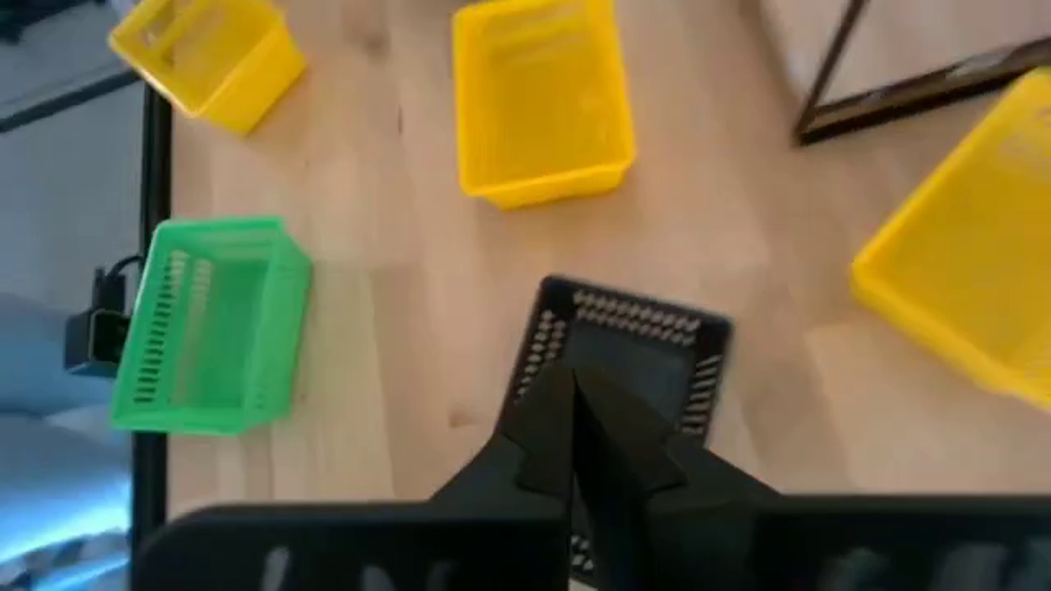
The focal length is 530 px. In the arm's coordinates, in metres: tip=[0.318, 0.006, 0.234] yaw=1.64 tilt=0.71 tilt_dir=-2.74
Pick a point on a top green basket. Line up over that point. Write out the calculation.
Top green basket: pixel (206, 375)
Where the gripper would land: (644, 433)
Gap right in the image ≈ -0.341 m
Gap up in the image ≈ 0.049 m
Image right, in the arm's axes = (cos(yaw), sin(yaw)) = (cos(1.64), sin(1.64)) = (-0.069, 0.998)
Image up, in the arm's axes = (-sin(yaw), cos(yaw)) = (-0.998, -0.069)
Move = gap right × image right + gap up × image up = -0.341 × (-0.069, 0.998) + 0.049 × (-0.998, -0.069) = (-0.025, -0.344) m
New position = tip + move = (0.318, 0.006) + (-0.025, -0.344) = (0.293, -0.338) m
Distance to move = √((-0.025)² + (-0.344)²) = 0.345 m
Lined up before moving (within 0.02 m)? 0.345 ≥ 0.02, so no
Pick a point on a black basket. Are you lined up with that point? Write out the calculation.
Black basket: pixel (651, 342)
Where the gripper would land: (644, 433)
Gap right in the image ≈ 0.008 m
Gap up in the image ≈ 0.058 m
Image right, in the arm's axes = (cos(yaw), sin(yaw)) = (cos(1.64), sin(1.64)) = (-0.069, 0.998)
Image up, in the arm's axes = (-sin(yaw), cos(yaw)) = (-0.998, -0.069)
Move = gap right × image right + gap up × image up = 0.008 × (-0.069, 0.998) + 0.058 × (-0.998, -0.069) = (-0.058, 0.004) m
New position = tip + move = (0.318, 0.006) + (-0.058, 0.004) = (0.260, 0.010) m
Distance to move = √((-0.058)² + 0.004²) = 0.058 m
Lined up (within 0.02 m)? 0.058 ≥ 0.02, so no
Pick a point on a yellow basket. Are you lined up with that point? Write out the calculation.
Yellow basket: pixel (546, 133)
Where the gripper would land: (644, 433)
Gap right in the image ≈ -0.059 m
Gap up in the image ≈ 0.225 m
Image right, in the arm's axes = (cos(yaw), sin(yaw)) = (cos(1.64), sin(1.64)) = (-0.069, 0.998)
Image up, in the arm's axes = (-sin(yaw), cos(yaw)) = (-0.998, -0.069)
Move = gap right × image right + gap up × image up = -0.059 × (-0.069, 0.998) + 0.225 × (-0.998, -0.069) = (-0.220, -0.074) m
New position = tip + move = (0.318, 0.006) + (-0.220, -0.074) = (0.098, -0.068) m
Distance to move = √((-0.220)² + (-0.074)²) = 0.232 m
Lined up (within 0.02 m)? 0.232 ≥ 0.02, so no
